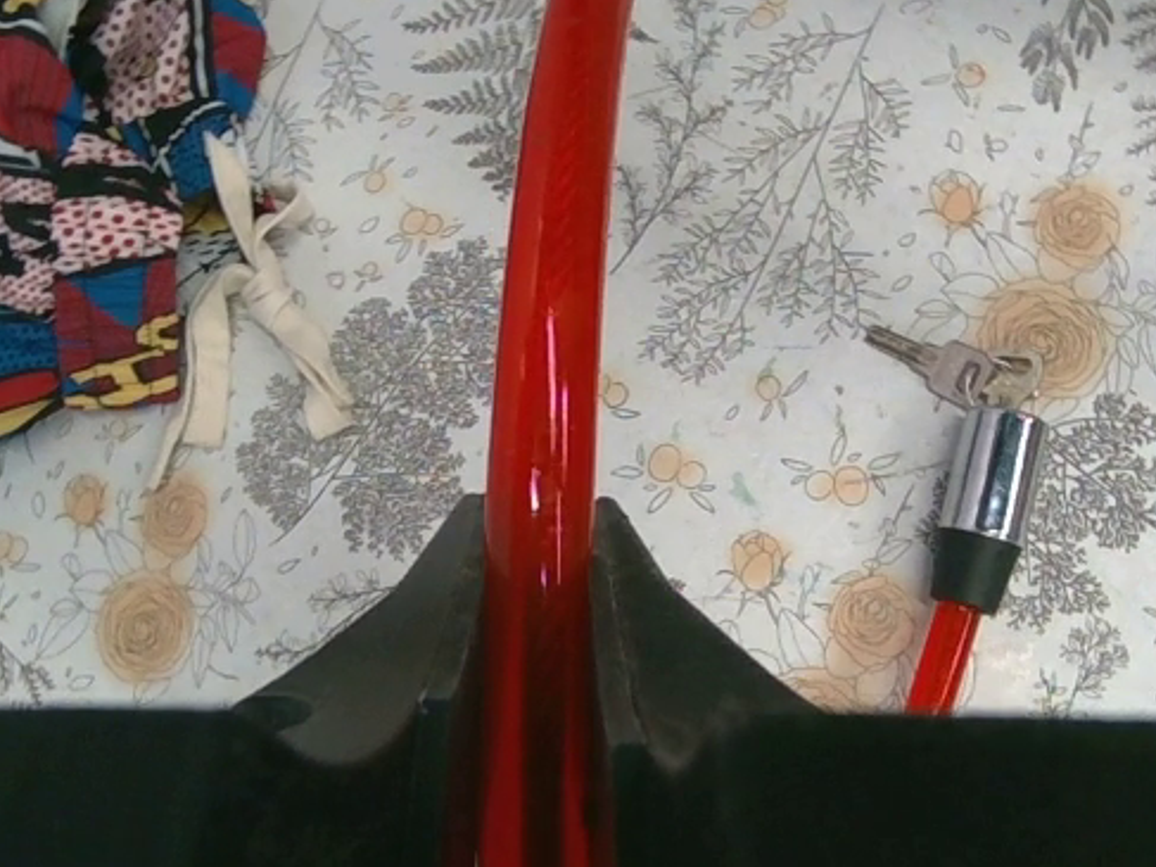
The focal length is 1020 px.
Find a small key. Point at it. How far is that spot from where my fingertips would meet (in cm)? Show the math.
Where the fingertips would meet: at (540, 512), depth: about 14.9 cm
Small key: at (960, 371), depth: about 33.3 cm
Ahead = object depth - fingertip depth = 33.3 - 14.9 = 18.4 cm
Right of the fingertips: about 13.4 cm
Down from the fingertips: about -2.3 cm
Straight-line distance = sqrt(ahead^2 + right^2 + down^2) = sqrt(18.4^2 + 13.4^2 + (-2.3)^2) = 22.9 cm
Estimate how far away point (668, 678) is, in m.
0.082
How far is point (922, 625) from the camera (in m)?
0.318
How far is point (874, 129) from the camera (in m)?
0.358
